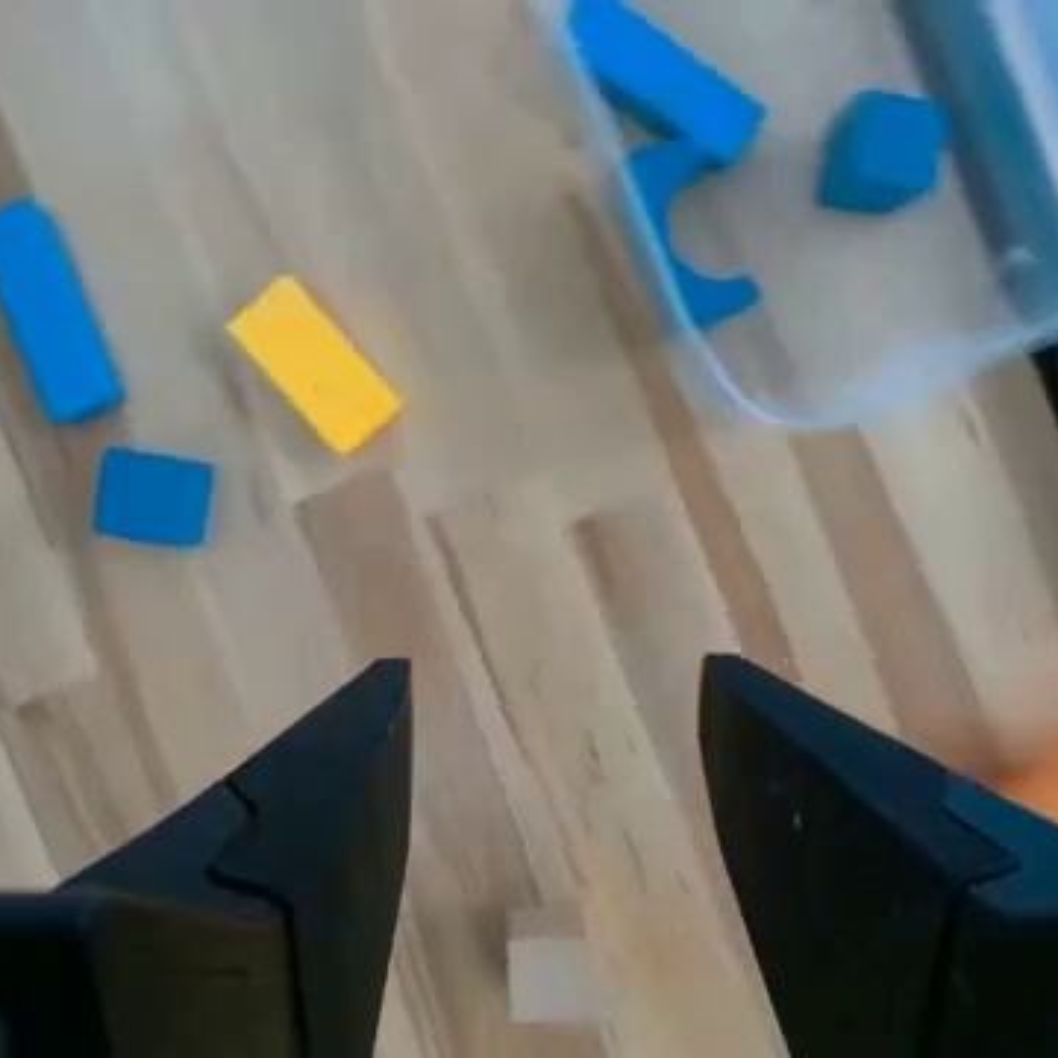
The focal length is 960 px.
In reality, the yellow block located at 298,348 is 28 mm wide.
By my estimate, the yellow block located at 298,348 is 334 mm from the camera.
The real-world length of the yellow block located at 298,348 comes to approximately 61 mm.
